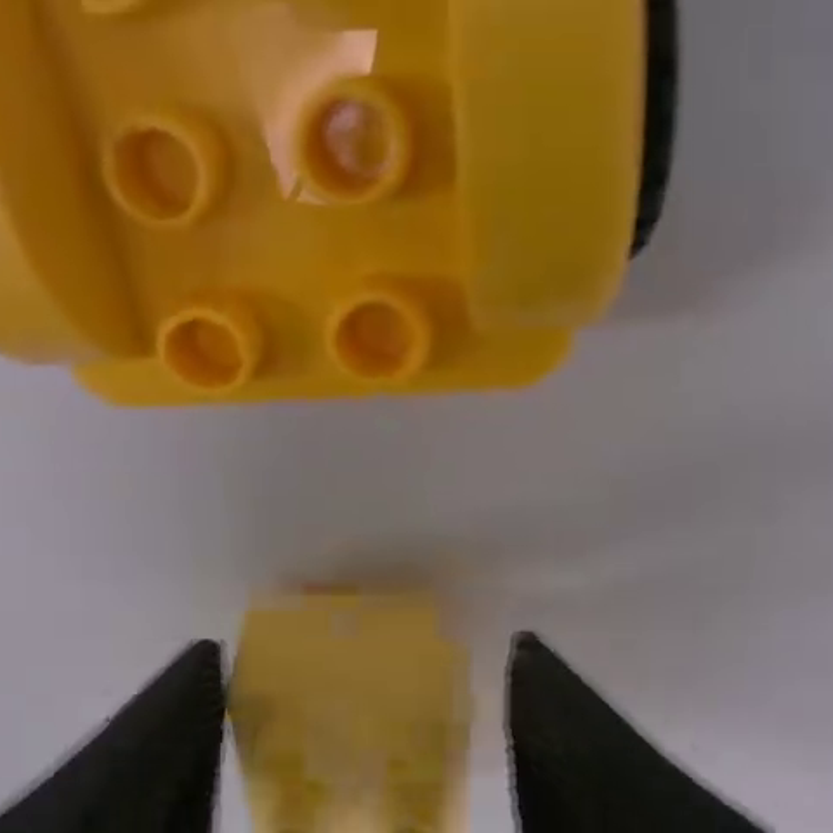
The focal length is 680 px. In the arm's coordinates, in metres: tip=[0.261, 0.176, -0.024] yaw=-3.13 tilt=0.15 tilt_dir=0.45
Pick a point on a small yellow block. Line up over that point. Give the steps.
Small yellow block: pixel (351, 712)
Spot straight below the gripper: (366, 674)
Gap right in the picture ≈ 0.000 m
Gap up in the picture ≈ 0.005 m, ignoring height (the point only appears below the landing spot because of the viewpoint)
Picture right, in the arm's axes = (cos(yaw), sin(yaw)) = (cos(-3.13), sin(-3.13)) = (-1.000, -0.012)
Picture up, in the arm's axes = (-sin(yaw), cos(yaw)) = (0.012, -1.000)
Move = gap right · picture right + gap up · picture up = 0.000 · (-1.000, -0.012) + 0.005 · (0.012, -1.000) = (0.000, -0.005) m
Goal = tip + move = (0.261, 0.176) + (0.000, -0.005) = (0.261, 0.171) m
Distance to move = √(0.000² + (-0.005)²) = 0.005 m
Already lined up (within 0.02 m)? 0.005 < 0.02, so yes
